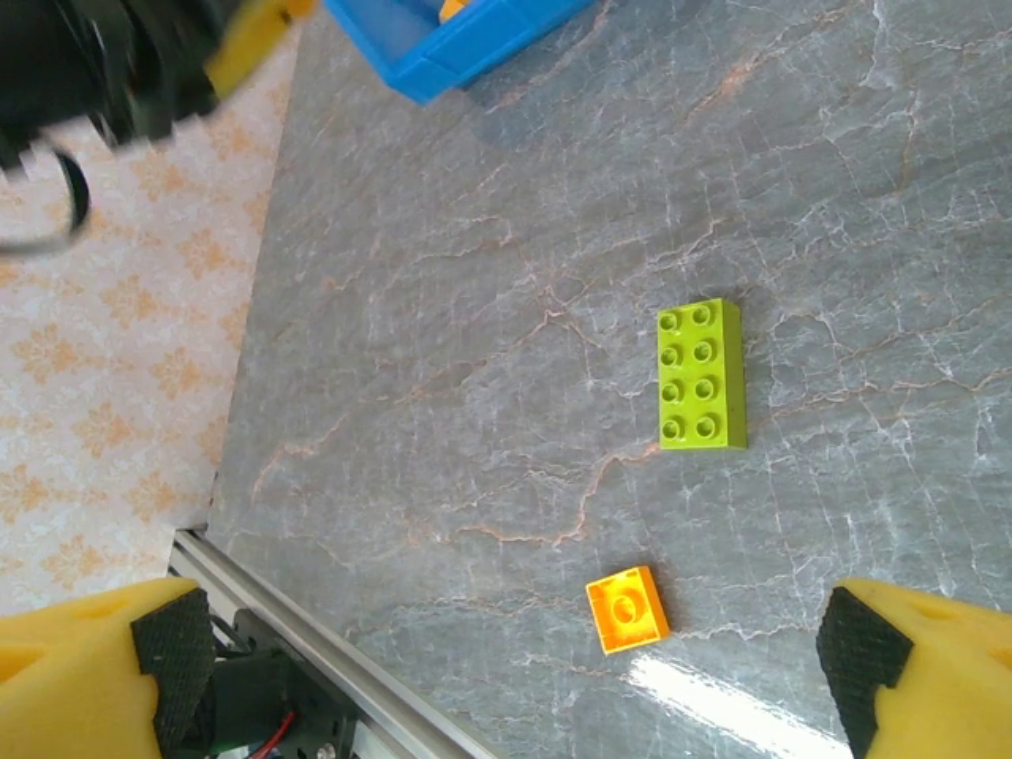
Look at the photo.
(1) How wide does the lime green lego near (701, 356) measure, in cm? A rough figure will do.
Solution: approximately 4 cm
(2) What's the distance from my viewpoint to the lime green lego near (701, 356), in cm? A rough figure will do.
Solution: approximately 27 cm
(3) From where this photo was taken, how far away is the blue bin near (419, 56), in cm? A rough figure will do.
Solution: approximately 40 cm
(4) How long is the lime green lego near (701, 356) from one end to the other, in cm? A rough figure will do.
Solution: approximately 6 cm
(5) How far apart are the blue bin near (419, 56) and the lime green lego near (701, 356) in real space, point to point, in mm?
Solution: approximately 277 mm
